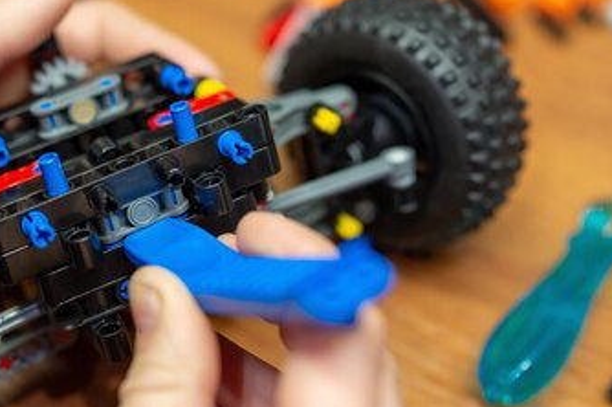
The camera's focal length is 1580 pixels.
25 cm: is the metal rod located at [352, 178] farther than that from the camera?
Yes.

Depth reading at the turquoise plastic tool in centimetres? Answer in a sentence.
Its depth is about 43.0 cm.

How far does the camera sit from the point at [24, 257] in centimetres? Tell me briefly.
Estimated at 36.4 cm.

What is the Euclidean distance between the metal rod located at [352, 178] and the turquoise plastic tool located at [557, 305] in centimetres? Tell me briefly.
Straight line: 7.1 cm.

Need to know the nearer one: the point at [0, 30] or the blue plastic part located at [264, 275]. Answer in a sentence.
The blue plastic part located at [264, 275] is closer to the camera.

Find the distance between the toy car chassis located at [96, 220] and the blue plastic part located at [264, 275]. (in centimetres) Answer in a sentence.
The distance is about 5.6 cm.

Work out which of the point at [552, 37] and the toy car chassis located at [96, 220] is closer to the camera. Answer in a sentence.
The closer one is the toy car chassis located at [96, 220].

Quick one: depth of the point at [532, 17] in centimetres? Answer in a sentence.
It's about 52.7 cm away.

